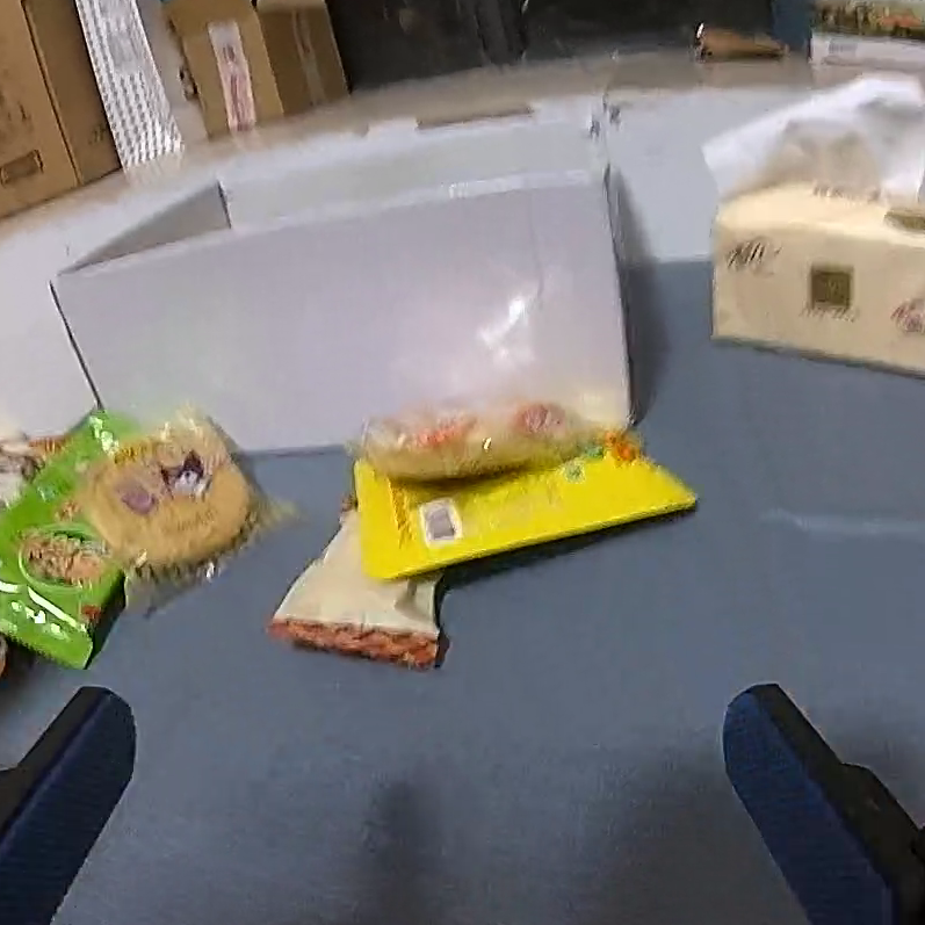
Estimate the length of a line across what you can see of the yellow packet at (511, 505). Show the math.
Physical span ≈ 12.5 cm
Edges: (358, 521), (686, 487)
Span in pixels = √((686 − 358)² + (521 − 487)²) = 330 px
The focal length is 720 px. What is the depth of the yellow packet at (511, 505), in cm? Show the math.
Distance from the camera = focal length × physical span / span in pixels = 720 × 12.5 / 330 = 27.3 cm
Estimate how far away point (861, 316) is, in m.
0.303
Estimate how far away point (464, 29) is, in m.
0.893
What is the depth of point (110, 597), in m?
0.288
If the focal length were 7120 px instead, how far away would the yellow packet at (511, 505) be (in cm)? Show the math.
Distance from the camera = focal length × physical span / span in pixels = 7120 × 12.5 / 330 = 269.7 cm
